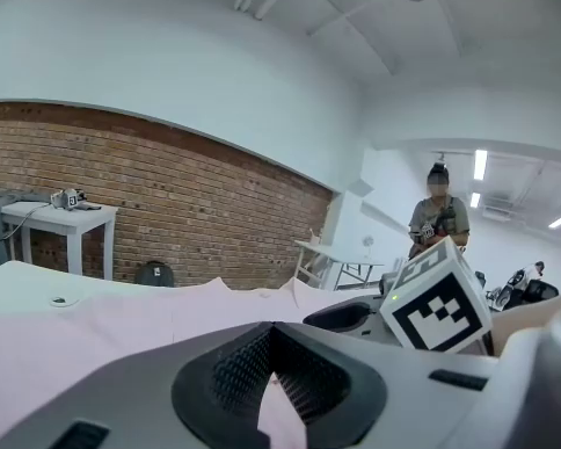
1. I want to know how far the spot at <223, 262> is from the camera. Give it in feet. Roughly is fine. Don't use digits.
Five feet.
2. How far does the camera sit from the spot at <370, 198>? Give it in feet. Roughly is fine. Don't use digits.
Seven feet.
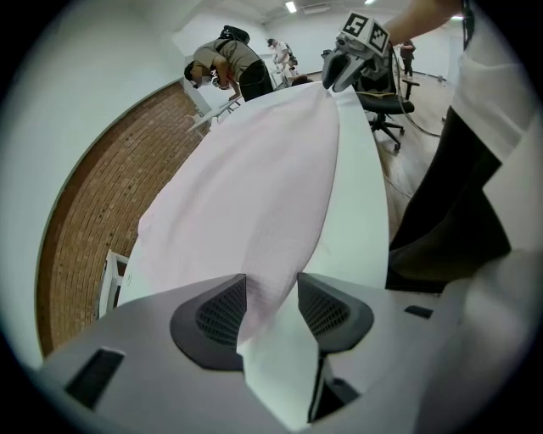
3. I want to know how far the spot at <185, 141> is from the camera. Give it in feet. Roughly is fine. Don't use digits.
Five feet.
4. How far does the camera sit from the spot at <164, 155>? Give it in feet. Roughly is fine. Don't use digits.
Four feet.
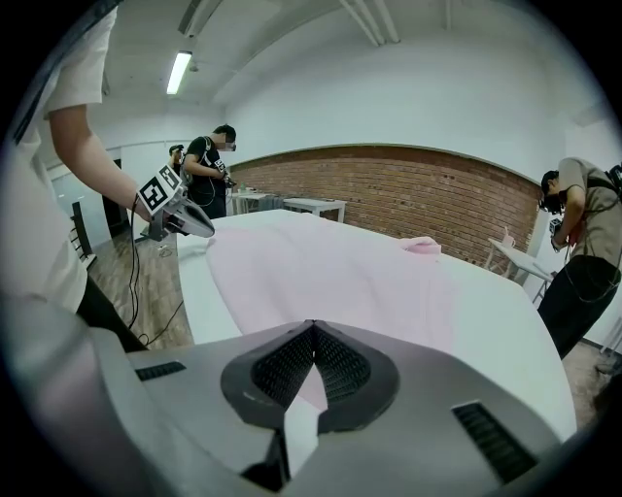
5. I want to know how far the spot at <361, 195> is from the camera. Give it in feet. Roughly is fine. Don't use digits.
Five feet.
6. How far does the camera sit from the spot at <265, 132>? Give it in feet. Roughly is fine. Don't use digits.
Seven feet.
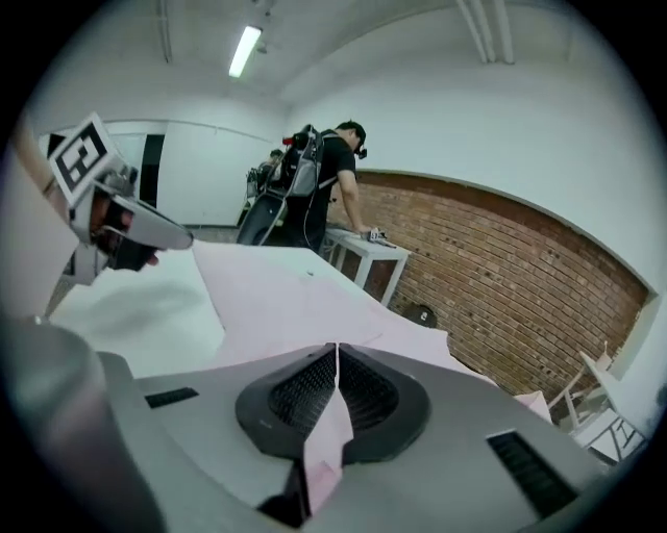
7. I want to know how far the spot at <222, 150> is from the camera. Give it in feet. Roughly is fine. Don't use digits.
Eight feet.
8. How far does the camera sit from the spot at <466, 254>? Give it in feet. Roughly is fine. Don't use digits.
Three feet.
